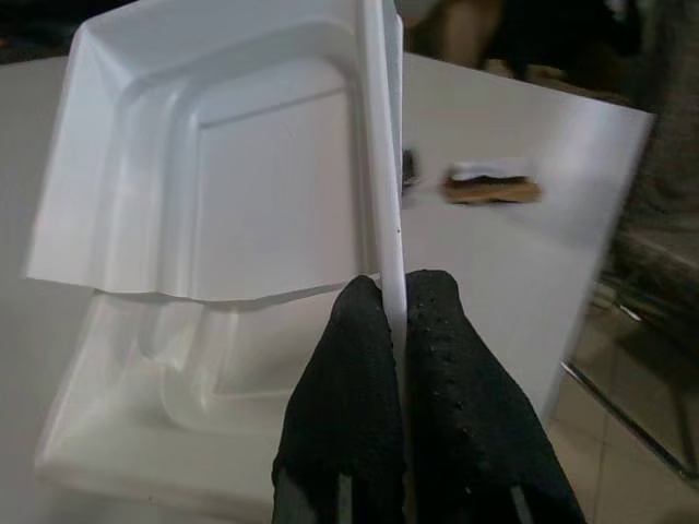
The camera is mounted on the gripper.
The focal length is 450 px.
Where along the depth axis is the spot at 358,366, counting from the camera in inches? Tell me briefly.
Seen from the camera, the spot at 358,366 lies at a depth of 2.5 in.
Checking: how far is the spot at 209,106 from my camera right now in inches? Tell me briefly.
The camera is separated from the spot at 209,106 by 7.1 in.
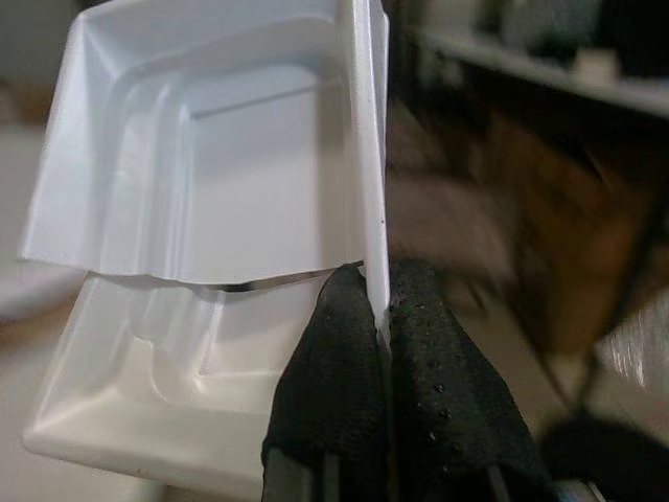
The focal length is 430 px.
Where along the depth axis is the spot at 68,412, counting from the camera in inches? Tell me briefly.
Seen from the camera, the spot at 68,412 lies at a depth of 5.2 in.
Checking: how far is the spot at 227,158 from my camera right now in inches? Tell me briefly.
The camera is separated from the spot at 227,158 by 6.4 in.
